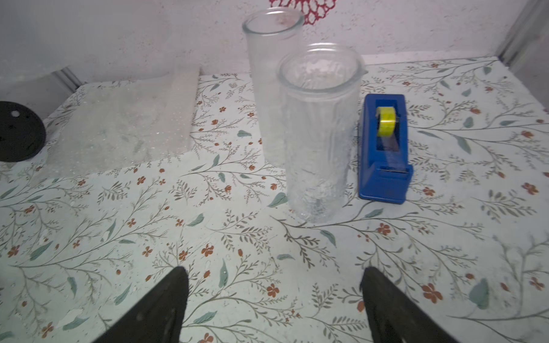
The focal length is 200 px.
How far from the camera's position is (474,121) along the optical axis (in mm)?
352

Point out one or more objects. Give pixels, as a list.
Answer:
- clear ribbed glass [317, 128]

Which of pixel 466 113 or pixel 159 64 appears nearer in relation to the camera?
pixel 466 113

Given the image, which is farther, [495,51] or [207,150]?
[495,51]

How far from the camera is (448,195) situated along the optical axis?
288 mm

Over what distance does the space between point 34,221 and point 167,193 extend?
244mm

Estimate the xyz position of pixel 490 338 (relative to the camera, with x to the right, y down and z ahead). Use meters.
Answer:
(0.216, 0.156, 0.208)

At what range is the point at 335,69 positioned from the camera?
6.53 inches

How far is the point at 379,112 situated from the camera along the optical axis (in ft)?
0.965

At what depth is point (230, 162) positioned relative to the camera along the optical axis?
378 millimetres

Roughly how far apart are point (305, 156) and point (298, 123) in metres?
0.037

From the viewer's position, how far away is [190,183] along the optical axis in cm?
36.4

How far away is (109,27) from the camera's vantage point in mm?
522

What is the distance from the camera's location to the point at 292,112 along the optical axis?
0.161m

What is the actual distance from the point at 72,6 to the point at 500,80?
979mm

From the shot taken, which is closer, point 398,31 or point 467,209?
point 467,209

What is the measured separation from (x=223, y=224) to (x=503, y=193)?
0.398m

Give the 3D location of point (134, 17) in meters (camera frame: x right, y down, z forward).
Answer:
(-0.352, -0.361, 0.497)
